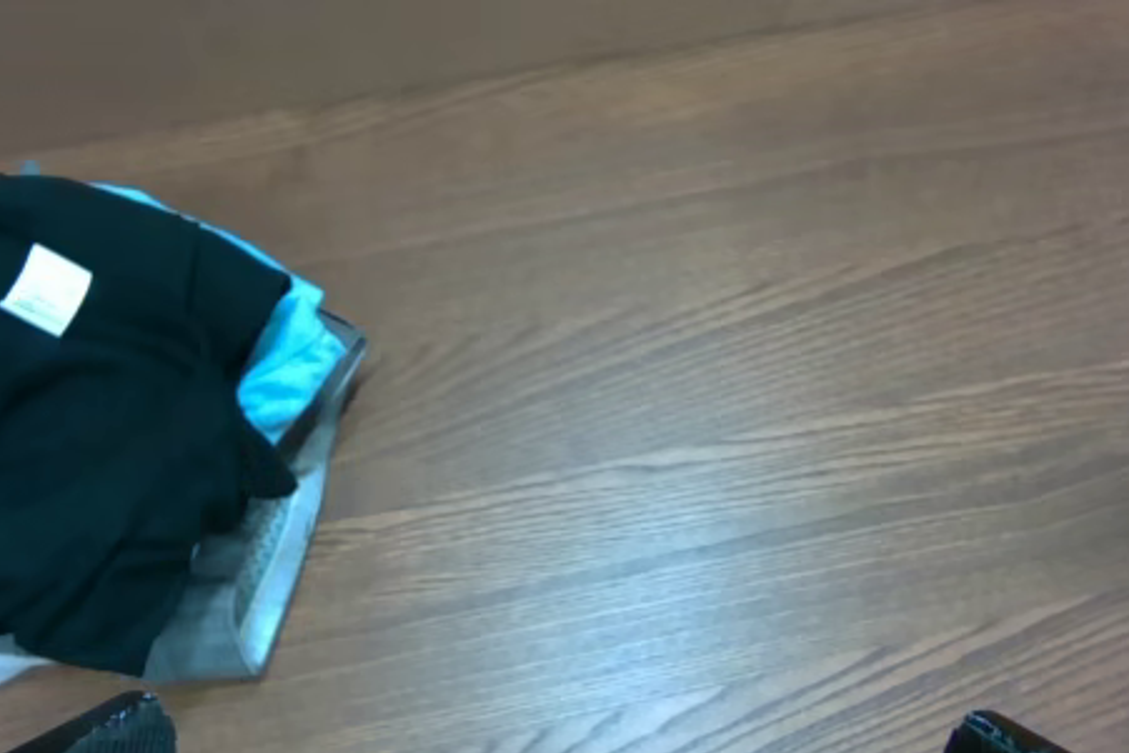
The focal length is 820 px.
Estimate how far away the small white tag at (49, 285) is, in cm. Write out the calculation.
Real size: about 3.3 cm
Edge pixels: (28, 324), (65, 258)
Size in the image = sqrt((65 - 28)^2 + (324 - 258)^2) = 76 px
Depth = focal length * real size / size in the image = 820 * 3.3 / 76 = 35.6 cm
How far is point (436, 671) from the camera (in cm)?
51.4
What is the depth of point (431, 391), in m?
0.59
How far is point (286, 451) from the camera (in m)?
0.51
